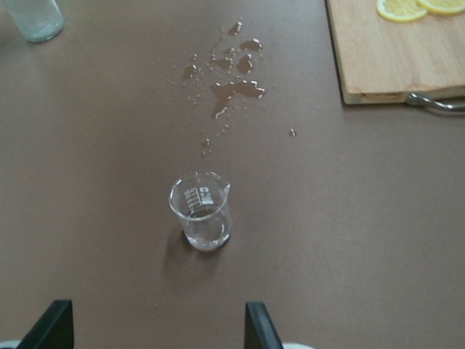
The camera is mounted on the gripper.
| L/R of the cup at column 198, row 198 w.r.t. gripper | right |
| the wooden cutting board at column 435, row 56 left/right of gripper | right |
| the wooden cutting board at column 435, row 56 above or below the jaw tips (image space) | above |
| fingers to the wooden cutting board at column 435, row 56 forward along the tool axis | 26 cm |
